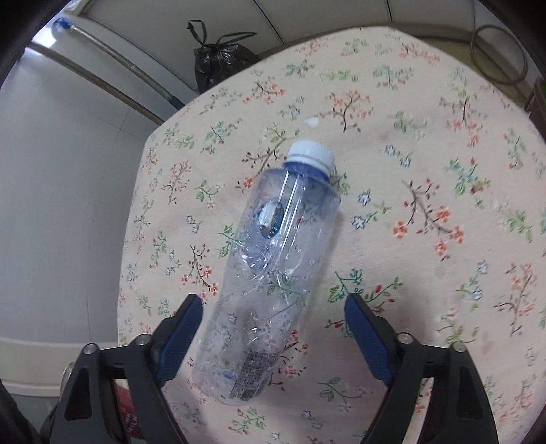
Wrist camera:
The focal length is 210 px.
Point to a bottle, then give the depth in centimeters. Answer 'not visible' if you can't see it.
276,270, 10.9 centimetres

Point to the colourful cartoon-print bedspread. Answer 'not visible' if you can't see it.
not visible

